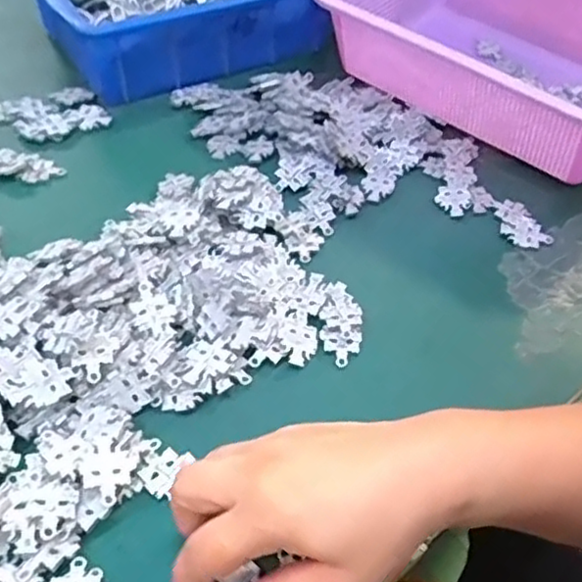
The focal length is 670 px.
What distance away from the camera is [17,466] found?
13.77 inches

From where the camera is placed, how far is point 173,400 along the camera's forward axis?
0.381 metres

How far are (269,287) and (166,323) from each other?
7.1 cm

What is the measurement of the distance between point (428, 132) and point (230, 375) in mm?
280

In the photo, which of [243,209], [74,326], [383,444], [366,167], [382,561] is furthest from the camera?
[366,167]

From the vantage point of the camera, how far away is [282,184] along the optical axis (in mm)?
511

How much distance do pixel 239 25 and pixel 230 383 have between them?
33.6 centimetres

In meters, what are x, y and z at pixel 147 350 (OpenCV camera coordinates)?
(-0.082, 0.034, 0.389)

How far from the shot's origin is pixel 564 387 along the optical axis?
1.337 ft

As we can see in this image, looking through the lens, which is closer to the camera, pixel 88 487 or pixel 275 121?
pixel 88 487

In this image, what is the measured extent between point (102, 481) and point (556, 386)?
0.889 feet

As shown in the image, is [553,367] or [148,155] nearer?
[553,367]

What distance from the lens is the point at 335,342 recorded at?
1.356ft

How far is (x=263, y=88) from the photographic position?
578 millimetres

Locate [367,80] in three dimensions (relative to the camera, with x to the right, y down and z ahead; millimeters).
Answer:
(69, -188, 606)

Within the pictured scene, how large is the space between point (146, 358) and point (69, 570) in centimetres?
11.7

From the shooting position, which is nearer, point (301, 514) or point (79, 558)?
point (301, 514)

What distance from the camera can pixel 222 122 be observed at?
548 mm

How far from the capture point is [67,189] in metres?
0.509

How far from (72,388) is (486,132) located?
1.235 ft

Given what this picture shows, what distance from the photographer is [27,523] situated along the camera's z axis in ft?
1.054

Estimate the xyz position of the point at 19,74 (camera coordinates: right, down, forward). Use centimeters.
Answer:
(-23.2, -18.4, 60.1)

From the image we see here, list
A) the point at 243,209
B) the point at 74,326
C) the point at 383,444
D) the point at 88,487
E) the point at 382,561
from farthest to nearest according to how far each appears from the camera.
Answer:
the point at 243,209 > the point at 74,326 > the point at 88,487 > the point at 383,444 > the point at 382,561
